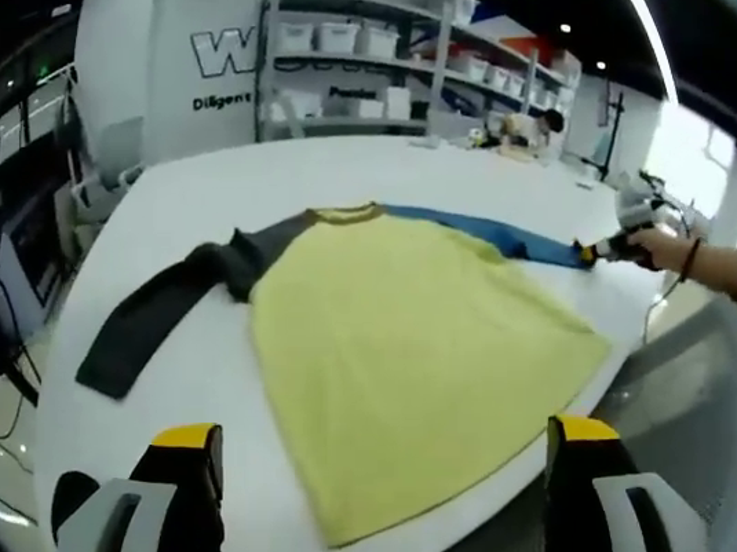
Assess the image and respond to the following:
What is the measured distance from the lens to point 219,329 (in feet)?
0.85

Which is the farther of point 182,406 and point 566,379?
point 566,379

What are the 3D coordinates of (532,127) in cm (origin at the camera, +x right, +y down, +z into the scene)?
(146.8, -137.6, 210.8)

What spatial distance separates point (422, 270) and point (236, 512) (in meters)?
0.32

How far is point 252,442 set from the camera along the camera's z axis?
0.576ft

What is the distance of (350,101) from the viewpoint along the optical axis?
2542 millimetres

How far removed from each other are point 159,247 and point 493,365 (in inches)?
18.91

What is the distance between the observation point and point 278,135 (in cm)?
218.7

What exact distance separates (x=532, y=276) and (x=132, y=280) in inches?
22.36

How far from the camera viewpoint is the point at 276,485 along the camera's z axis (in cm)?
15.2

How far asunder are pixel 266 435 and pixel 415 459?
109 millimetres

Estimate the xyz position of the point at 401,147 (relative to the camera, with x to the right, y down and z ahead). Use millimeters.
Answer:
(119, -476, 1009)

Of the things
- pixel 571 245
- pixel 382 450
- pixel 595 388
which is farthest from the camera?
pixel 571 245

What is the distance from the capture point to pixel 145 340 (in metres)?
0.23

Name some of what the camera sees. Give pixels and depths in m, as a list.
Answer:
- white table (193, 194): 0.545 m
- dark grey sleeve (159, 311): 0.264 m
- blue sleeve (482, 229): 0.483 m

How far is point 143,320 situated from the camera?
0.25m

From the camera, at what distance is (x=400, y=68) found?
8.200 feet

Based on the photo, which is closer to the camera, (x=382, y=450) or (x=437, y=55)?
(x=382, y=450)
